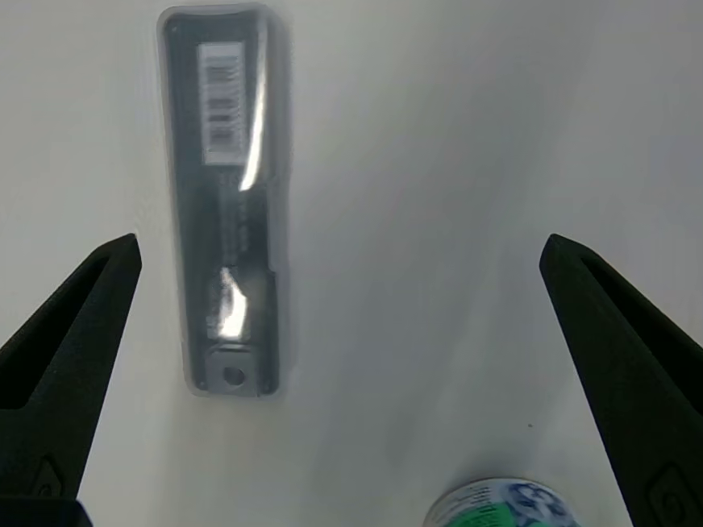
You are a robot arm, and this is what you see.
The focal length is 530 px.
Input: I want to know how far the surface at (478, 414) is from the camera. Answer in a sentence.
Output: Measured from the camera, the surface at (478, 414) is 195 mm away.
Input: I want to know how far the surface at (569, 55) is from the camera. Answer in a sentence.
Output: Measured from the camera, the surface at (569, 55) is 167 mm away.
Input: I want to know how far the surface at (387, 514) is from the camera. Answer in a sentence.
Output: Measured from the camera, the surface at (387, 514) is 208 mm away.
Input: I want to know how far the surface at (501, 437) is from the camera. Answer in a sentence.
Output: Measured from the camera, the surface at (501, 437) is 198 mm away.
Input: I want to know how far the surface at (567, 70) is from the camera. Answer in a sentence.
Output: Measured from the camera, the surface at (567, 70) is 168 mm away.
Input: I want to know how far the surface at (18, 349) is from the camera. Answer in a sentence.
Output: Measured from the camera, the surface at (18, 349) is 82 mm away.
